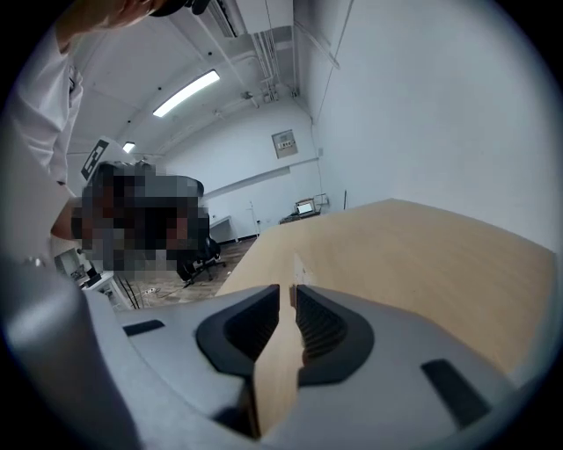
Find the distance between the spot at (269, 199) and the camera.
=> about 3.04 meters
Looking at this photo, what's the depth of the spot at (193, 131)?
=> about 2.46 meters
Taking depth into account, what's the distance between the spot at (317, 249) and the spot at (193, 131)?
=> about 3.85 meters
